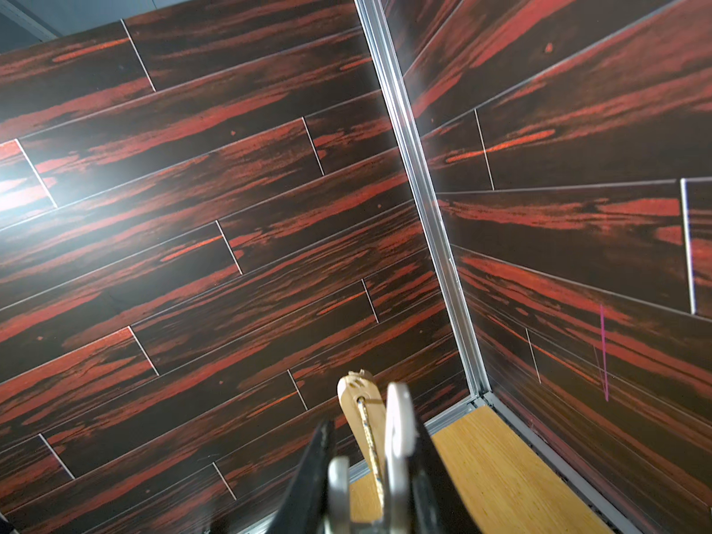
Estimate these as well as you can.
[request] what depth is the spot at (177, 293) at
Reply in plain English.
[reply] It's about 61.5 cm away.
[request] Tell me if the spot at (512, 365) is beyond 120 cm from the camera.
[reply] no
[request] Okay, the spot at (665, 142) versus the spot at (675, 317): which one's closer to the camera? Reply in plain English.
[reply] The spot at (665, 142) is nearer.
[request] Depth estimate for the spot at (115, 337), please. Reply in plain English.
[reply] I'd estimate 60.5 cm.
